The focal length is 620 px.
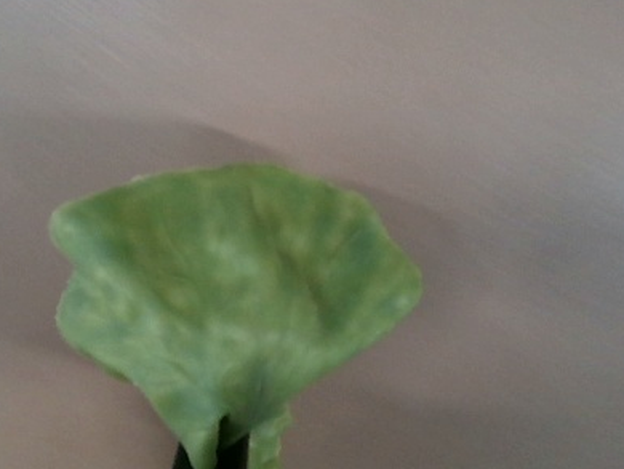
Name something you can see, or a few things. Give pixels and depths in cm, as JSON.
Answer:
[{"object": "green lettuce leaf", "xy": [234, 295], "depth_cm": 14.4}]

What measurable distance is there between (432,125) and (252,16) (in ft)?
0.192

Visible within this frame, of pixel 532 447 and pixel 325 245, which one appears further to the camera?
pixel 532 447

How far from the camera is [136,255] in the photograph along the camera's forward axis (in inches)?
5.61

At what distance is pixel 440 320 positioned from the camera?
0.191 metres

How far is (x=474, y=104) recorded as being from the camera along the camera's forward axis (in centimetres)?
17.7

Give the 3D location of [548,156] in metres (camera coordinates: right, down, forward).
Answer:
(0.065, -0.022, 0.180)

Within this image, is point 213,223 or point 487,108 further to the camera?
point 487,108

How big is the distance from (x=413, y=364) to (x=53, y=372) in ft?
0.378

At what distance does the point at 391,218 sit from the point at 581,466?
3.99 inches

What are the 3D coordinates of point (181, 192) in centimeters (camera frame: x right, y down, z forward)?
(-3.1, -1.0, 14.7)

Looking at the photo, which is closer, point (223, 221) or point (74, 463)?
point (223, 221)

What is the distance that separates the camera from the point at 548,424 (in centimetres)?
19.9

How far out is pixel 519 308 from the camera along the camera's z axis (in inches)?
7.49

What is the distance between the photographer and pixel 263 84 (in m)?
0.175

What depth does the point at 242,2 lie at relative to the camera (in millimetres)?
170

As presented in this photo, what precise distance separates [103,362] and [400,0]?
4.83 inches

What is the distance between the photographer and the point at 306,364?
0.148 m
